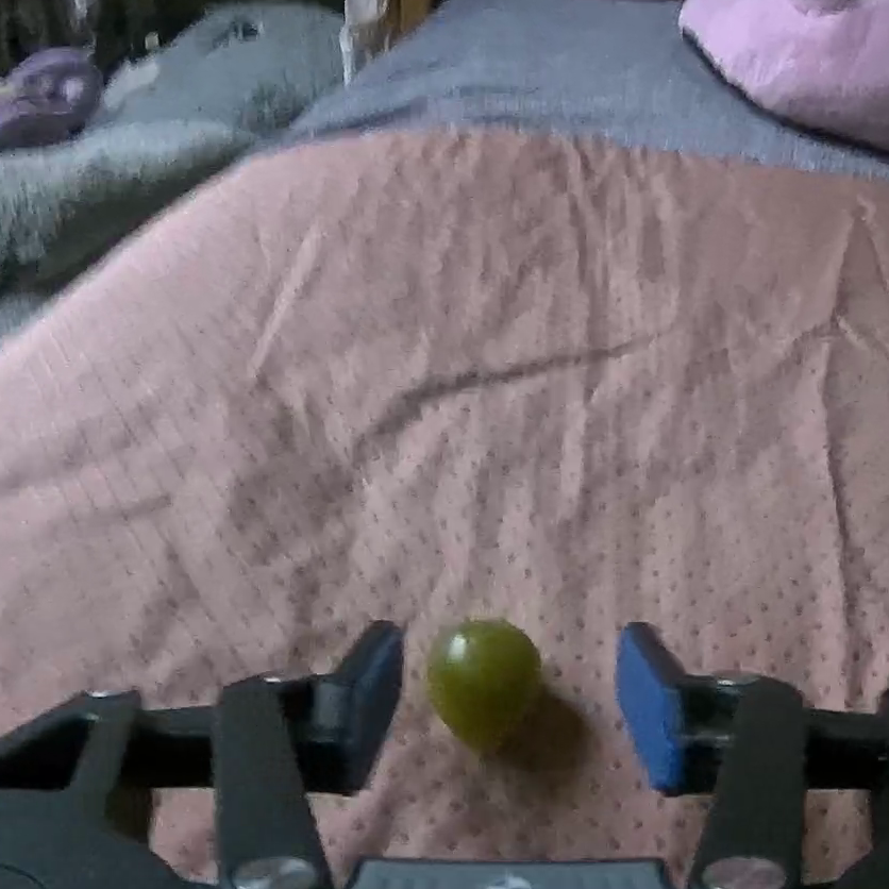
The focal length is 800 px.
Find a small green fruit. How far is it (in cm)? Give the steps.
Position in the image: (484, 683)
Edge pixels: (442, 721), (534, 643)
Span in pixels = √((534 - 442)² + (721 - 643)²) = 121 px
Actual span ≈ 2.8 cm
Distance = focal length · actual span / span in pixels = 800 · 2.8 / 121 = 18.5 cm
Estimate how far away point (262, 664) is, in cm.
18.8
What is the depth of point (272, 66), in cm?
103.5
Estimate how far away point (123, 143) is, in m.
0.738
